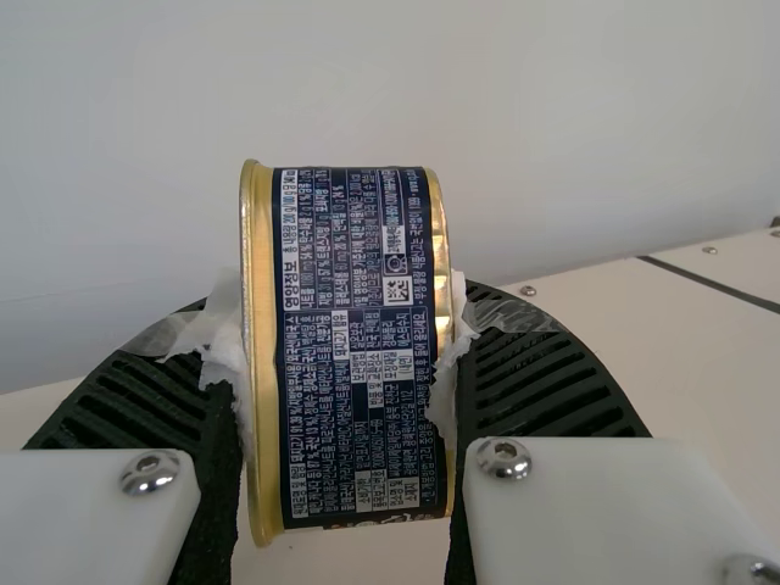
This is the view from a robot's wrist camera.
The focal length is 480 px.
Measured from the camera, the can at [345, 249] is 0.100 m away.
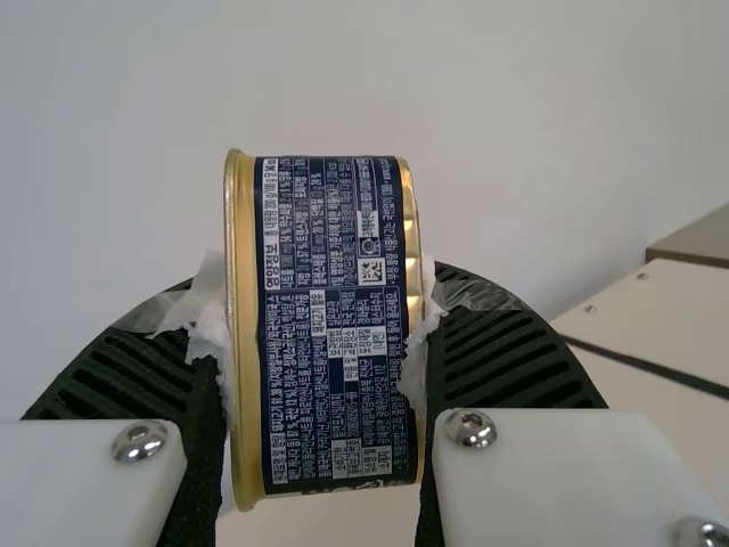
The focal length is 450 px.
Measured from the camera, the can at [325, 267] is 0.101 m away.
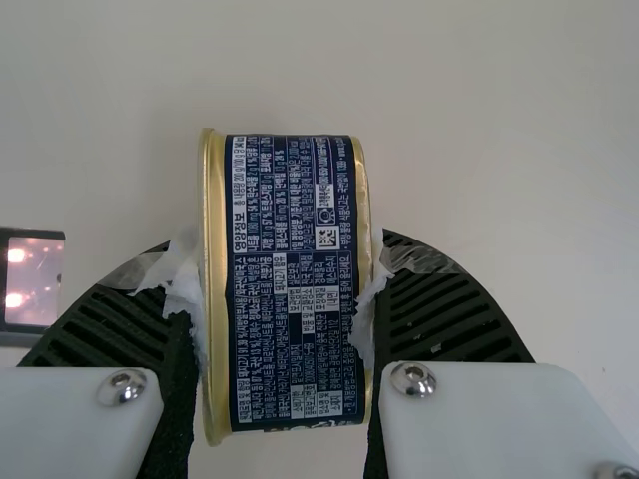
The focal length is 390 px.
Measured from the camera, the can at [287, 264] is 0.102 m away.
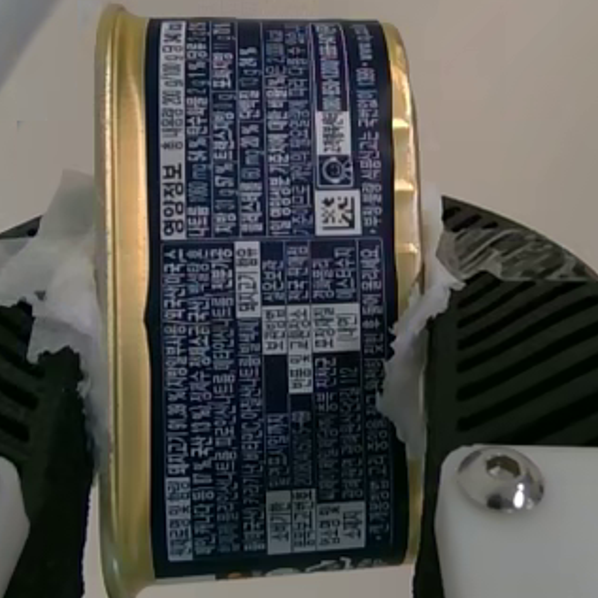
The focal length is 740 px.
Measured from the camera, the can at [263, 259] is 0.101 m away.
